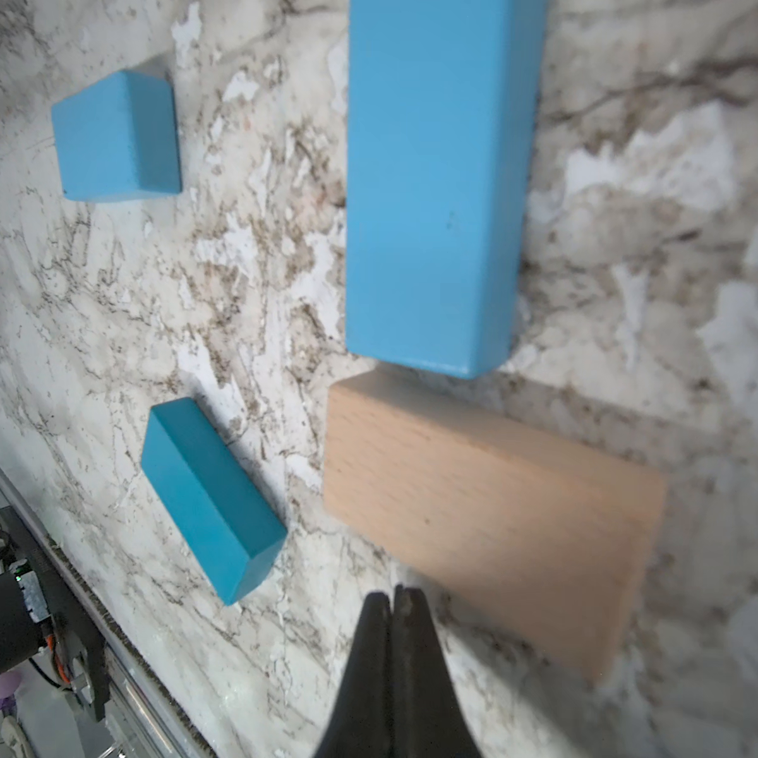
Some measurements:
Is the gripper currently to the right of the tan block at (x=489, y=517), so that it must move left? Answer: no
